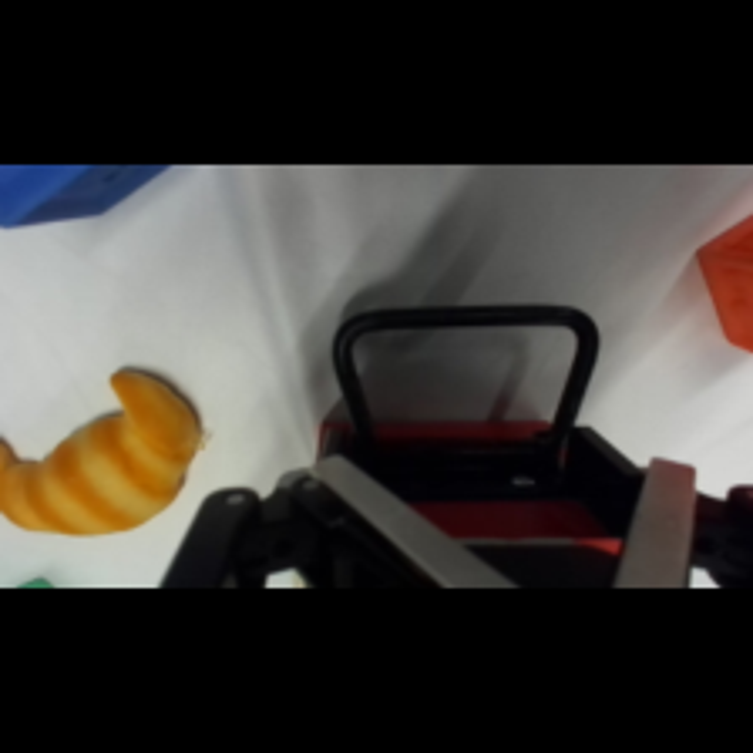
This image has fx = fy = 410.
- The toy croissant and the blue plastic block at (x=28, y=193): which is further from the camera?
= toy croissant
